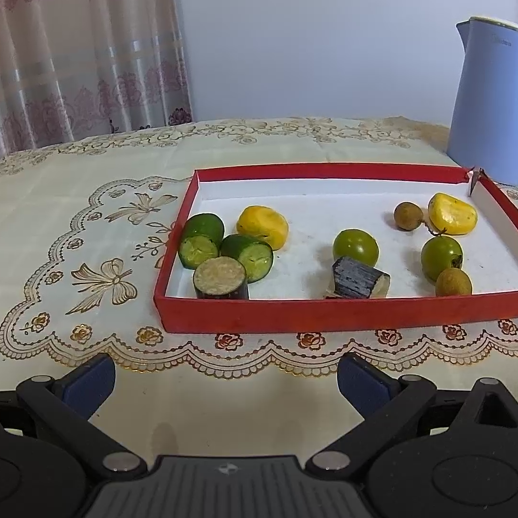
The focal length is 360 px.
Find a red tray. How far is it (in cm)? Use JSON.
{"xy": [354, 312], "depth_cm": 20.5}
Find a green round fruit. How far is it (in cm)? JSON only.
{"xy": [355, 248], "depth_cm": 23.8}
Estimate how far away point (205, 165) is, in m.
0.446
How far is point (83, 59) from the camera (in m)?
0.845
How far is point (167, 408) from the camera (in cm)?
18.9
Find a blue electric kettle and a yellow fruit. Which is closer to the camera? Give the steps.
Blue electric kettle: pixel (502, 106), depth ≈ 32.8 cm
Yellow fruit: pixel (262, 227), depth ≈ 27.8 cm
Comparison: 27.8 < 32.8
Closer to the camera: yellow fruit
